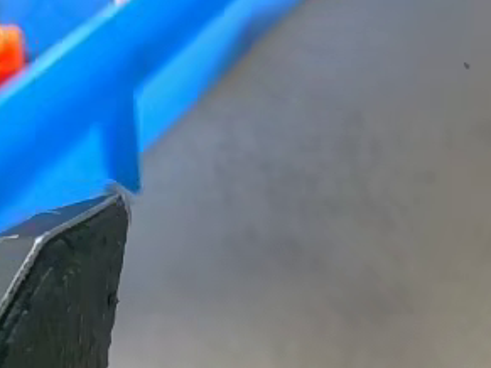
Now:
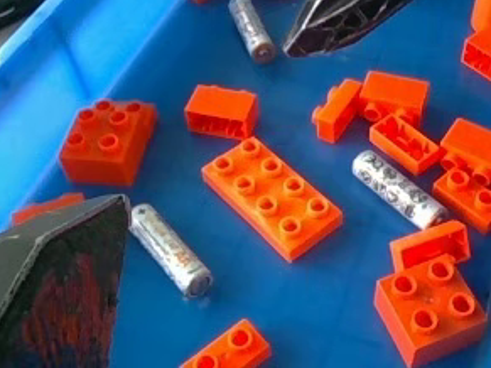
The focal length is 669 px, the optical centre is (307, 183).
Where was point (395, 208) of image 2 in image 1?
out of view
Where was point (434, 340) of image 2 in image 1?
hidden
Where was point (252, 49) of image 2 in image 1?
out of view
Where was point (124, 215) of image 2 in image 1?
on the gripper
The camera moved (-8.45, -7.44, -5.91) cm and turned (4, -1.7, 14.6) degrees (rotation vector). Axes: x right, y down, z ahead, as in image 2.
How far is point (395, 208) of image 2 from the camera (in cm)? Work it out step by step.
Match in image 1: out of view, so can't triangulate
Depth: about 28.4 cm
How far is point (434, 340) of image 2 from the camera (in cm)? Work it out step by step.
Match in image 1: hidden, so can't triangulate
Depth: about 22.6 cm
